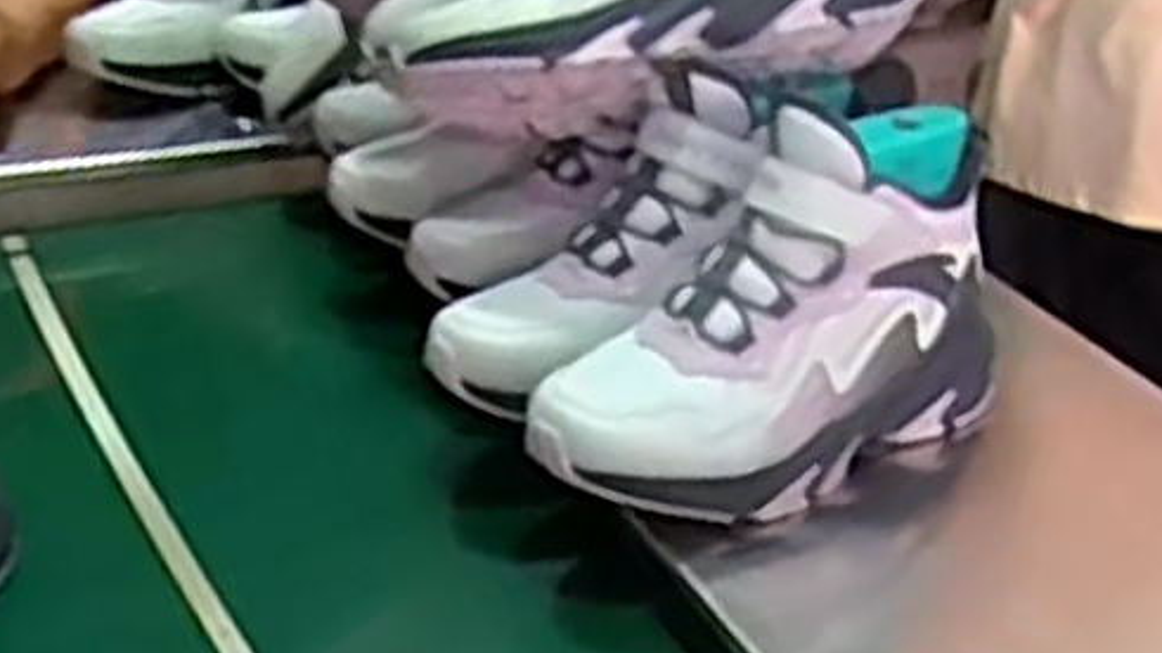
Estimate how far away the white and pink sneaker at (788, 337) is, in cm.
75.3
